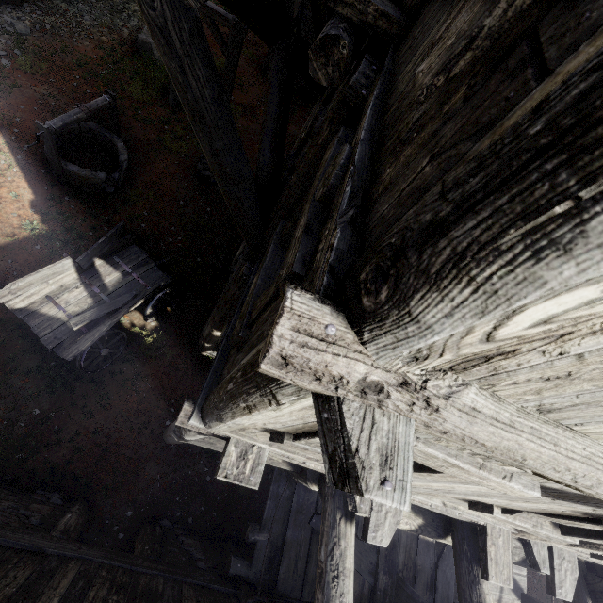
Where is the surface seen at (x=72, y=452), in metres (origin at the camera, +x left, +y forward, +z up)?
(5.13, 6.74, -3.38)

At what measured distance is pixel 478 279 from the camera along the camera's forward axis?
616mm

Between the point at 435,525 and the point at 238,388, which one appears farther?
the point at 435,525

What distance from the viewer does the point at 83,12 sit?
10.8 metres

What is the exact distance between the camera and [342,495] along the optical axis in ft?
12.4

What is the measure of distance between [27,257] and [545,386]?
10.4 meters

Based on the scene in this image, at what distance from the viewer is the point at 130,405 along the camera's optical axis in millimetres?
7484

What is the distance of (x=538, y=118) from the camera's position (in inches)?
21.5

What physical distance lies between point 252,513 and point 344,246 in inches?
333

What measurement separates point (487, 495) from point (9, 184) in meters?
12.0

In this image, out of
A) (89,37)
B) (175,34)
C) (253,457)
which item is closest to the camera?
(175,34)

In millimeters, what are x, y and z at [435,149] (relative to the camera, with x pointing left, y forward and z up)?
(-410, 921, 465)

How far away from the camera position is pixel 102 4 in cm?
1118

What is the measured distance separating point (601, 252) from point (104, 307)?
848 centimetres

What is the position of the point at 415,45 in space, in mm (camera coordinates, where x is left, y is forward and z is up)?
(-601, 1583, 1343)

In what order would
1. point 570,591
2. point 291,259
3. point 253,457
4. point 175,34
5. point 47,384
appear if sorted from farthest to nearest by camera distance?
1. point 47,384
2. point 570,591
3. point 253,457
4. point 175,34
5. point 291,259

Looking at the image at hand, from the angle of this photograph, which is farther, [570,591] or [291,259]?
[570,591]

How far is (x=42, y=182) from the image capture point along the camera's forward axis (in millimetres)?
8484

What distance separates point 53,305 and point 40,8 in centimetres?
1102

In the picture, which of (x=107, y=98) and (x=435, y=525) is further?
(x=107, y=98)

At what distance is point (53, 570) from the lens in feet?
13.2

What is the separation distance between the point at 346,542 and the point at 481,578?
2216 millimetres

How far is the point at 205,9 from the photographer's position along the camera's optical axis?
22.0 feet
